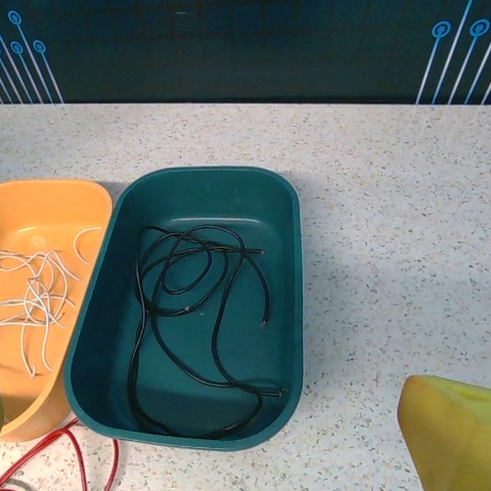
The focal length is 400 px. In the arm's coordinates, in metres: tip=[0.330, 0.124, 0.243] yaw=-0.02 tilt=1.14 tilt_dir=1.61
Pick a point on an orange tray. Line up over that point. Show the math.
Orange tray: at (17, 190)
Spot straight below the gripper: below the image
Offset right in the image ≈ -0.209 m
Offset up in the image ≈ 0.279 m
Image right, in the arm's axes = (cos(yaw), sin(yaw)) = (cos(-0.02), sin(-0.02)) = (1.000, -0.020)
Image up, in the arm's axes = (-sin(yaw), cos(yaw)) = (0.020, 1.000)
Move = offset right · image right + offset up · image up = -0.209 · (1.000, -0.020) + 0.279 · (0.020, 1.000) = (-0.203, 0.283) m
Target = tip + move = (0.330, 0.124) + (-0.203, 0.283) = (0.127, 0.407) m
Length of the move = √((-0.203)² + 0.283²) = 0.348 m
Already lined up (within 0.02 m)? 0.348 ≥ 0.02, so no
